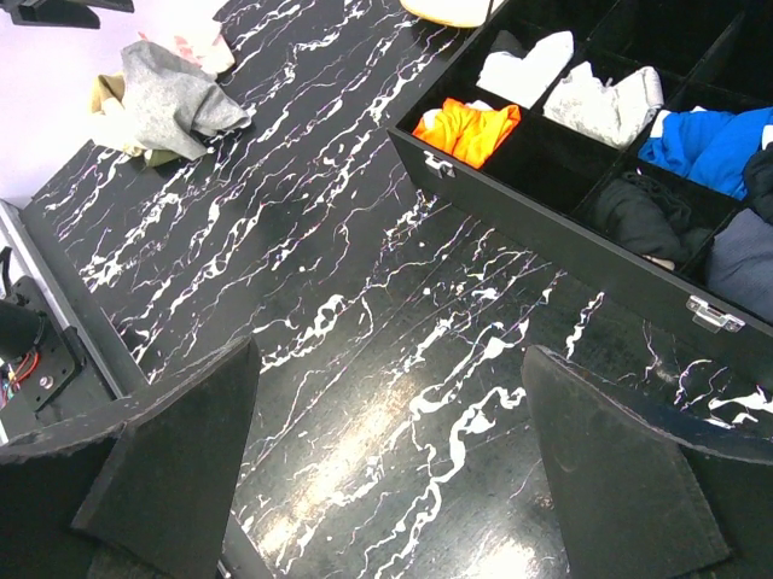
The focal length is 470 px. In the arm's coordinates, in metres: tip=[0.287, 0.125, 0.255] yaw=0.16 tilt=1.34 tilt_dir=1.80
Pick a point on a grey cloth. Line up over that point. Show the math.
Grey cloth: pixel (742, 252)
Going straight down, the gripper lands at: (488, 453)
Error right in the picture ≈ 0.181 m
Error up in the picture ≈ 0.106 m
Picture right, in the arm's axes = (cos(yaw), sin(yaw)) = (cos(0.16), sin(0.16)) = (0.987, 0.159)
Picture up, in the arm's axes = (-sin(yaw), cos(yaw)) = (-0.159, 0.987)
Move = error right · picture right + error up · picture up = 0.181 · (0.987, 0.159) + 0.106 · (-0.159, 0.987) = (0.162, 0.133) m
Goal = tip + move = (0.287, 0.125) + (0.162, 0.133) = (0.449, 0.258) m
Distance to move = √(0.162² + 0.133²) = 0.210 m
Lined up before the move (within 0.02 m)? 0.210 ≥ 0.02, so no
